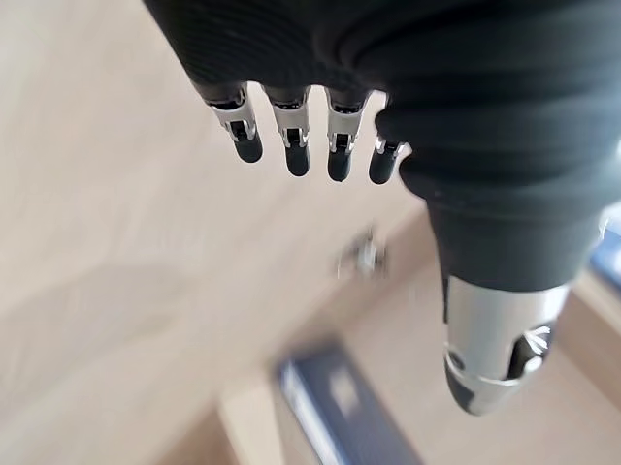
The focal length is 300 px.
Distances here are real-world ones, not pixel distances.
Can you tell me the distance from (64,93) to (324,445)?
48.5 cm

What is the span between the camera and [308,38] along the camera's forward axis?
2.40 inches

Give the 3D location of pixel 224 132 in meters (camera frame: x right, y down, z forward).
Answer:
(-0.053, -0.067, 0.173)

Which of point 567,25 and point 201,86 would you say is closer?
point 567,25

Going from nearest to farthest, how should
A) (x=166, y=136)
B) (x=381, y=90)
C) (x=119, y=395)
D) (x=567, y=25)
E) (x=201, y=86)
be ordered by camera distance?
(x=567, y=25) < (x=381, y=90) < (x=201, y=86) < (x=166, y=136) < (x=119, y=395)

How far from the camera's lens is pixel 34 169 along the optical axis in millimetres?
145

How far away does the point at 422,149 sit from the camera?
0.202ft

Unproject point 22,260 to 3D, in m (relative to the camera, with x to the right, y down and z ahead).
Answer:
(-0.163, 0.006, 0.168)

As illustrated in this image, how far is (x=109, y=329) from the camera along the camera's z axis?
0.734ft

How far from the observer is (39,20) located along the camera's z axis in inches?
4.54

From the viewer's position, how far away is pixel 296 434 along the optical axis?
443 mm

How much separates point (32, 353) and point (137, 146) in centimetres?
16.8

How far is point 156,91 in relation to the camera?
14.8cm

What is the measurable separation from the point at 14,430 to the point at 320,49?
14.10 inches

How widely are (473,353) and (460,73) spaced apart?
0.223ft

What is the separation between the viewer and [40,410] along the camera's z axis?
241 mm

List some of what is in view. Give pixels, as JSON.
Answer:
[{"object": "shelf folder", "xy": [335, 408]}]

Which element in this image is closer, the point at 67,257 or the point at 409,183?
the point at 409,183
